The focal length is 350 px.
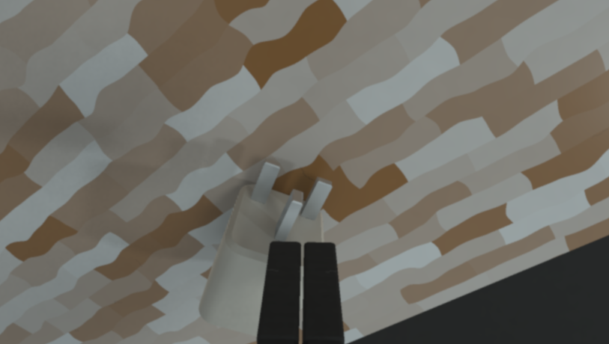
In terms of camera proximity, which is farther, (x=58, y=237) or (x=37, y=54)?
(x=58, y=237)

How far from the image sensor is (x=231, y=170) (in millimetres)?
153

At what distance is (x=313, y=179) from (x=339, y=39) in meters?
0.059

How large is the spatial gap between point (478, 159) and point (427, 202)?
2.8 centimetres

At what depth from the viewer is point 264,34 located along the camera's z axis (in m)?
0.125

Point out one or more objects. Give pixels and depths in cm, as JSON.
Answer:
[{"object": "plug", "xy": [251, 244], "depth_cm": 12.2}]

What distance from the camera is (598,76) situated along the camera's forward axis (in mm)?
130

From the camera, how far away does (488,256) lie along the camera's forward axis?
0.175 m

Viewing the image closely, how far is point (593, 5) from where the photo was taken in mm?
118

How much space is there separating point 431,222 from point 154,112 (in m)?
0.131

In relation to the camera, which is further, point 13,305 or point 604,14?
point 13,305

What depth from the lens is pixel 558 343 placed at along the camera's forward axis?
21.0cm

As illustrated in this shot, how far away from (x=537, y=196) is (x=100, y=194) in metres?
0.197

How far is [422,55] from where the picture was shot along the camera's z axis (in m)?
0.128

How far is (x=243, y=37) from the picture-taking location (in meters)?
0.125

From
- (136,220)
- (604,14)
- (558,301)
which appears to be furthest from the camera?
(558,301)

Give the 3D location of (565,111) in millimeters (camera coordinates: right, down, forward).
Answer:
(101, -23, 137)

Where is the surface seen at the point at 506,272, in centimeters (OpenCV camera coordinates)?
(10.3, 5.1, 18.0)
